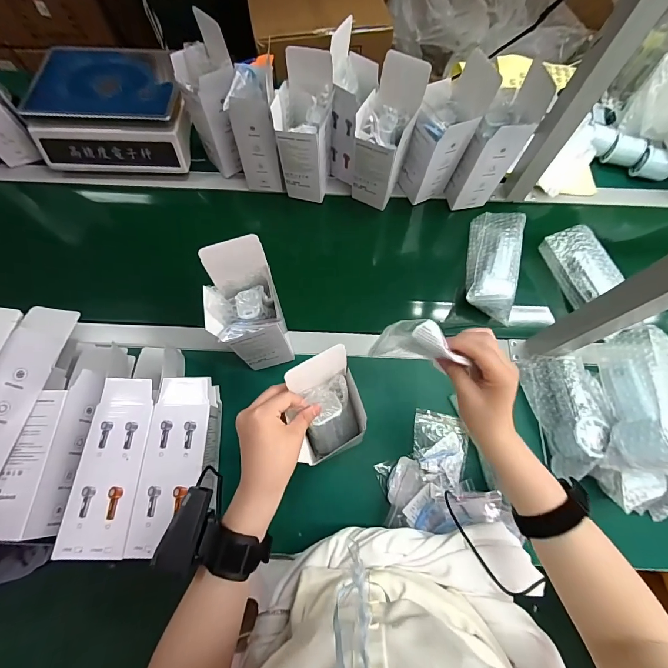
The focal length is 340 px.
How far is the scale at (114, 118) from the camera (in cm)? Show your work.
Opposite edges: (19, 112), (187, 112)
True size ~ 34.0 cm
Apparent size = 187 - 19 = 168 px
Distance from the camera = focal length * true size / apparent size = 340 * 34.0 / 168 = 68.8 cm
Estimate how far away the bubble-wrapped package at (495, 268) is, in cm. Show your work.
Opposite edges: (514, 212), (500, 323)
True size ~ 20.4 cm
Apparent size = sqrt((514 - 500)**2 + (323 - 212)**2) = 112 px
Distance from the camera = focal length * true size / apparent size = 340 * 20.4 / 112 = 61.9 cm
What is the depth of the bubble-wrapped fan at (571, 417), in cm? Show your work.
Opposite edges: (538, 358), (581, 479)
True size ~ 19.9 cm
Apparent size = sqrt((581 - 538)**2 + (479 - 358)**2) = 128 px
Distance from the camera = focal length * true size / apparent size = 340 * 19.9 / 128 = 52.9 cm
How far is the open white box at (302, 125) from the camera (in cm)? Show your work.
Opposite edges: (304, 47), (299, 200)
True size ~ 26.9 cm
Apparent size = sqrt((304 - 299)**2 + (200 - 47)**2) = 153 px
Distance from the camera = focal length * true size / apparent size = 340 * 26.9 / 153 = 59.8 cm
